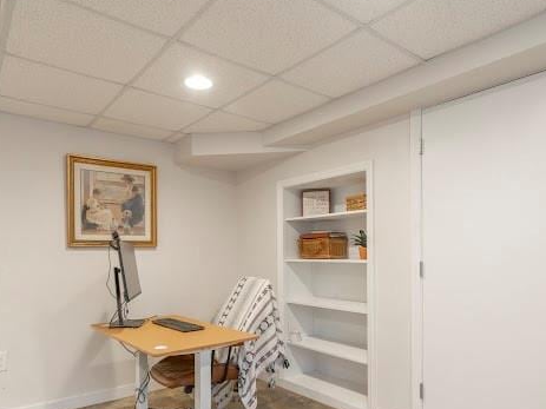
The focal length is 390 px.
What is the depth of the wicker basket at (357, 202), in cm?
301.6
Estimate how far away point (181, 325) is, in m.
2.59
